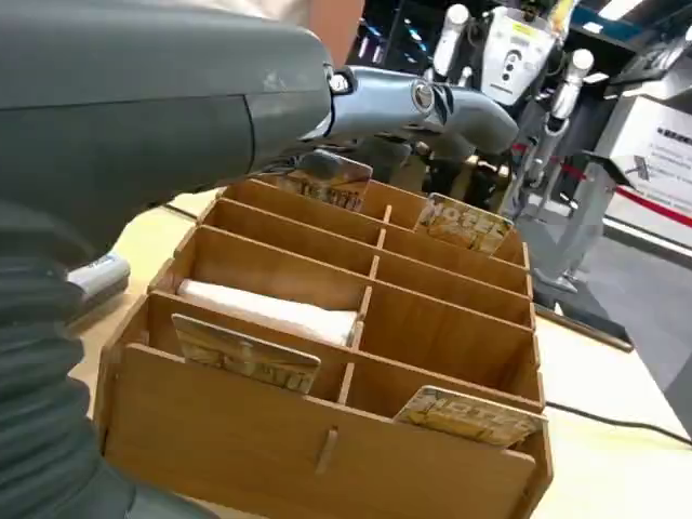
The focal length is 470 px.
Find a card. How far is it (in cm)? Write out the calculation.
Position in the image: (221, 348)
Opposite edges: (177, 335), (315, 376)
Apparent span = sqrt((315 - 177)**2 + (376 - 335)**2) = 144 px
Physical span ~ 5.4 cm
Depth = focal length * physical span / apparent span = 470 * 5.4 / 144 = 17.6 cm
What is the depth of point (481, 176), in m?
2.13
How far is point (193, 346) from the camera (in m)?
0.18
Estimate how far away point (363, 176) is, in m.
0.28
